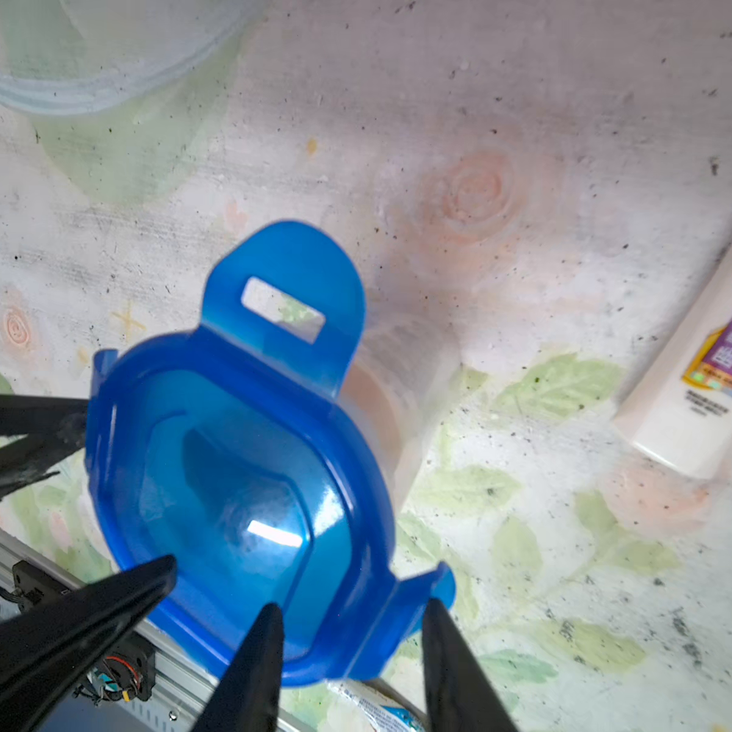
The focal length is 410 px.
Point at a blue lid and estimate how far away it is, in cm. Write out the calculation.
Position in the image: (236, 476)
Opposite edges: (202, 310), (317, 681)
Span in the image = √((317 − 202)² + (681 − 310)²) = 388 px
True span ≈ 8.7 cm
Distance from the camera = focal length × true span ÷ span in the image = 410 × 8.7 ÷ 388 = 9.2 cm
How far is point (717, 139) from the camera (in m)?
0.15
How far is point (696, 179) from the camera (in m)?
0.16
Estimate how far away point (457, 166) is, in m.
0.19
